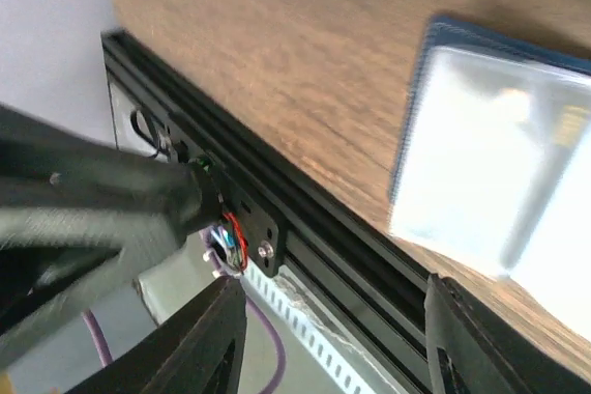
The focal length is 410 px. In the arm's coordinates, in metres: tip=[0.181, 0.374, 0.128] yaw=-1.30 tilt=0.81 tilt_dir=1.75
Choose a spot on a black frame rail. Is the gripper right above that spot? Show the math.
Black frame rail: at (364, 279)
Where the gripper would land: (516, 179)
Error right in the image ≈ -0.091 m
Error up in the image ≈ -0.112 m
Image right, in the arm's axes = (cos(yaw), sin(yaw)) = (cos(-1.30), sin(-1.30)) = (0.267, -0.964)
Image up, in the arm's axes = (-sin(yaw), cos(yaw)) = (0.964, 0.267)
Move = error right × image right + error up × image up = -0.091 × (0.267, -0.964) + (-0.112) × (0.964, 0.267) = (-0.132, 0.058) m
Target = tip + move = (0.181, 0.374) + (-0.132, 0.058) = (0.049, 0.432) m
Distance to move = √((-0.132)² + 0.058²) = 0.144 m
Lined up (within 0.02 m)? 0.144 ≥ 0.02, so no
